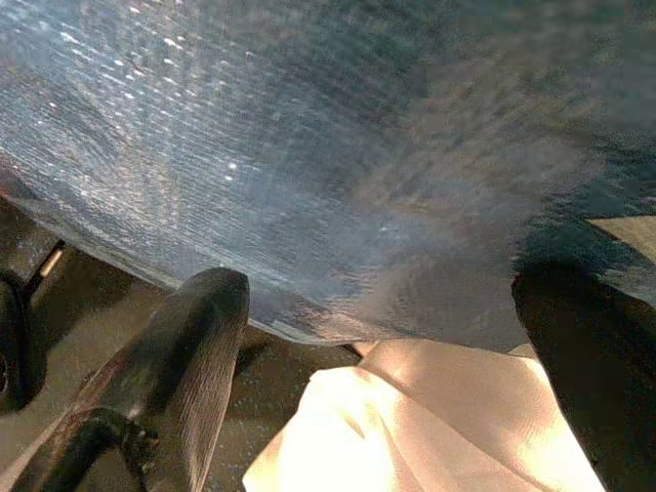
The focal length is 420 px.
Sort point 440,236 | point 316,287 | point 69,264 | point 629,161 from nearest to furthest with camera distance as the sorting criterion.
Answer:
point 629,161, point 440,236, point 316,287, point 69,264

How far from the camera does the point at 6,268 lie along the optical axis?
1.583 feet

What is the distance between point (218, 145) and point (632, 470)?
0.09 m

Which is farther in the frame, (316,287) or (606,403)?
(316,287)

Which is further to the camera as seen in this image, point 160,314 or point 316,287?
point 316,287

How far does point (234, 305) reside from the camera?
0.08 meters

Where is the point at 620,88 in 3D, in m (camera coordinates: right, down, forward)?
(0.036, -0.019, 0.051)

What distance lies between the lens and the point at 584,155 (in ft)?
0.20

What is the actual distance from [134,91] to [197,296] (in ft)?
0.12

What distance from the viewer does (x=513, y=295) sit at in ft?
0.31

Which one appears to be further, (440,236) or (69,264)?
(69,264)

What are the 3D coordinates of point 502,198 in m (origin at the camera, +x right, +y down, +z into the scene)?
(0.030, -0.008, 0.071)

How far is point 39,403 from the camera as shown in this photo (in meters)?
0.48

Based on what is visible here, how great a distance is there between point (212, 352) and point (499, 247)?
0.198ft

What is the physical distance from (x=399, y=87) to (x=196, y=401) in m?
0.06

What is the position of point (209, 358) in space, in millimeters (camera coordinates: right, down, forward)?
(-20, 19, 69)

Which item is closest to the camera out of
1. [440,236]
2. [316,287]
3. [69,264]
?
[440,236]

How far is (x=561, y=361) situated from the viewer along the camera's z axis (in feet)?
0.26

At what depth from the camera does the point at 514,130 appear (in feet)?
0.20

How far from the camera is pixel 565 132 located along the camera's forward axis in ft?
0.19

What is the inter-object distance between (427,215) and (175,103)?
50 mm

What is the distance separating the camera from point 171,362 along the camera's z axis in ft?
0.20

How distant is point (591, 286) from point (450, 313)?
4.5 cm
